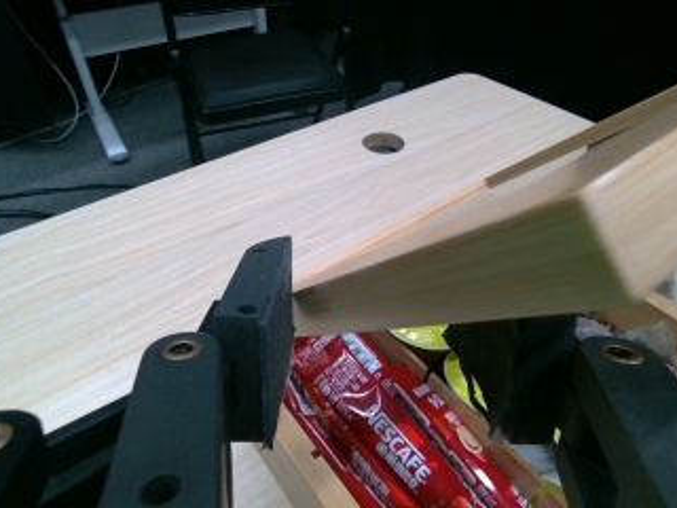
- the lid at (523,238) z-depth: 2 inches
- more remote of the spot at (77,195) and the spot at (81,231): the spot at (77,195)
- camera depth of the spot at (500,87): 26 inches
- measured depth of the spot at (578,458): 3 inches
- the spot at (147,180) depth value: 62 inches
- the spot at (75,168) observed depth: 64 inches
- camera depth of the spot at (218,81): 46 inches
